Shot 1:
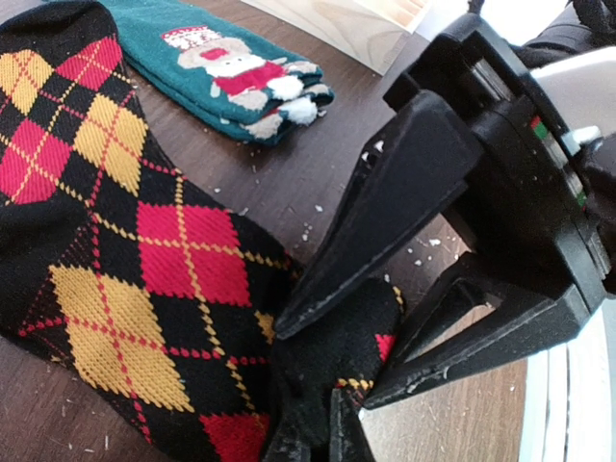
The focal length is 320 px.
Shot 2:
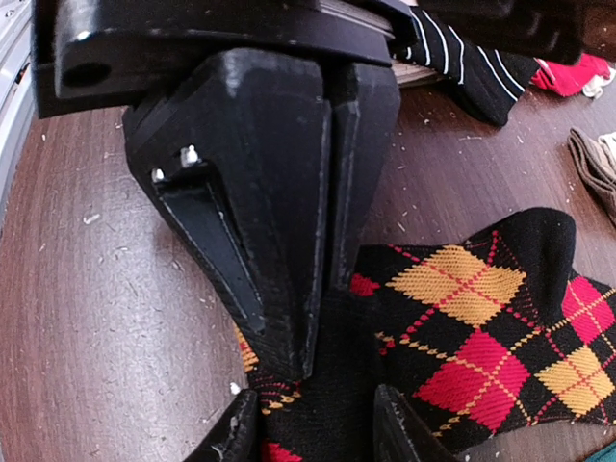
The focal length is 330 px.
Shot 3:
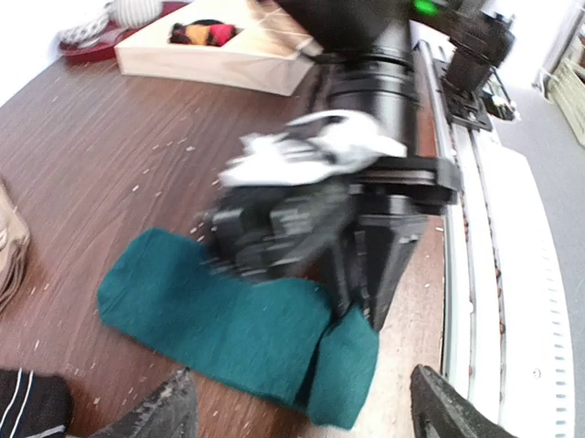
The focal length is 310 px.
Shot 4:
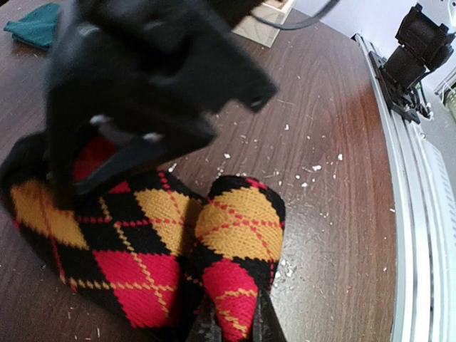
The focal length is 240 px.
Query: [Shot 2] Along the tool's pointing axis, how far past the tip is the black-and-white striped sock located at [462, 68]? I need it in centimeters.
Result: About 11.2 centimeters along the axis.
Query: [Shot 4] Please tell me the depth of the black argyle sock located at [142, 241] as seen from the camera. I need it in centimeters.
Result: 9.8 centimeters or so.
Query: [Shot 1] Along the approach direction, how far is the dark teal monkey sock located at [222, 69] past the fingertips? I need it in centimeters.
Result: 12.1 centimeters from the fingertips.
